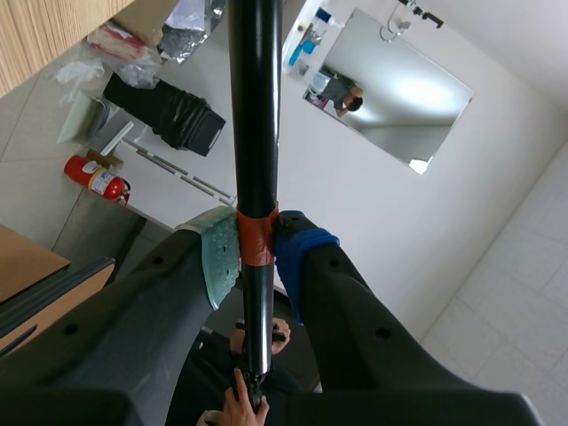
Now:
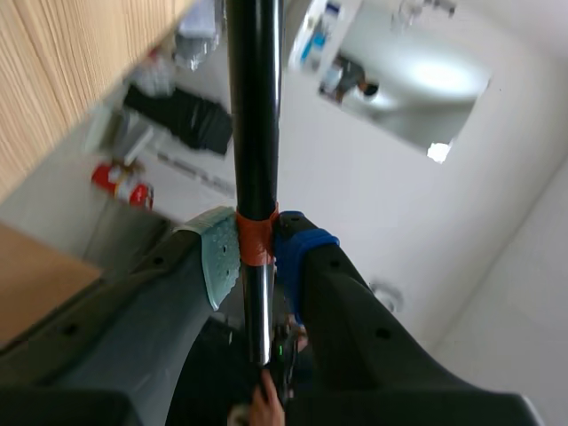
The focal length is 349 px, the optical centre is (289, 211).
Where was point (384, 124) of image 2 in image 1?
[369, 137]
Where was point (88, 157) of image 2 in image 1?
[62, 147]
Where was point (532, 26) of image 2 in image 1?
[512, 49]
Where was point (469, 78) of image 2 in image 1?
[451, 97]
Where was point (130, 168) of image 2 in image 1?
[107, 161]
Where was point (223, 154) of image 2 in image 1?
[205, 152]
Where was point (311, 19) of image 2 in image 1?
[301, 22]
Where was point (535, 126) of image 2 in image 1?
[512, 146]
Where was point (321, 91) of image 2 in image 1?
[307, 98]
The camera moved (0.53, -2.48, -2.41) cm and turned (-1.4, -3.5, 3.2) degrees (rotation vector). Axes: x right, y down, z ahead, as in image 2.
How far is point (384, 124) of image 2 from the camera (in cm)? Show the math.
In image 1: (369, 137)
Lens distortion: small
Corrected for the turn = (369, 137) rotated by (1.4, 3.5, -3.2) degrees = (388, 122)
Disparity in x = 388 - 384 = 4 px, too small to triangulate
Depth ≈ 217.7 cm
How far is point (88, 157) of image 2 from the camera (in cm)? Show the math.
In image 1: (62, 147)
Lens distortion: small
Corrected for the turn = (62, 147) rotated by (1.4, 3.5, -3.2) degrees = (87, 152)
Disparity in y = 152 - 157 = -5 px, too small to triangulate
Depth ≈ 186.9 cm
